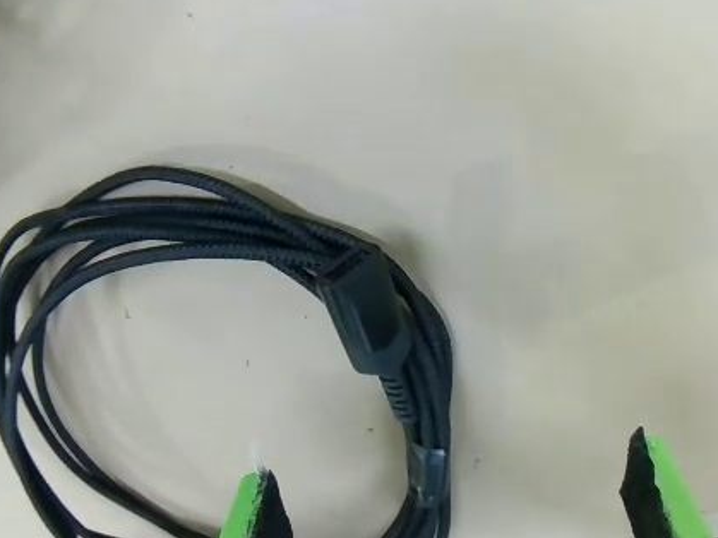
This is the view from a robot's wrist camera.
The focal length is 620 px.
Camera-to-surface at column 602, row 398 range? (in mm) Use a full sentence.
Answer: The distance between the lens and the surface at column 602, row 398 is 182 mm.
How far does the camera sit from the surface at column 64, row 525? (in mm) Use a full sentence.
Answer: The surface at column 64, row 525 sits 202 mm from the camera.
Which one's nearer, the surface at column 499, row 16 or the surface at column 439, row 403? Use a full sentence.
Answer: Looking at the surface at column 499, row 16 and the surface at column 439, row 403, what sits nearer the lens is the surface at column 499, row 16.
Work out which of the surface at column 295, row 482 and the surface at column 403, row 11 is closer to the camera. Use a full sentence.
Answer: The surface at column 295, row 482 and the surface at column 403, row 11 differ in depth, and the closer of them is the surface at column 403, row 11.
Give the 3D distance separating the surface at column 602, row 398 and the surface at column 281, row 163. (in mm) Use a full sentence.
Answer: distance from the surface at column 602, row 398 to the surface at column 281, row 163 is roughly 120 mm
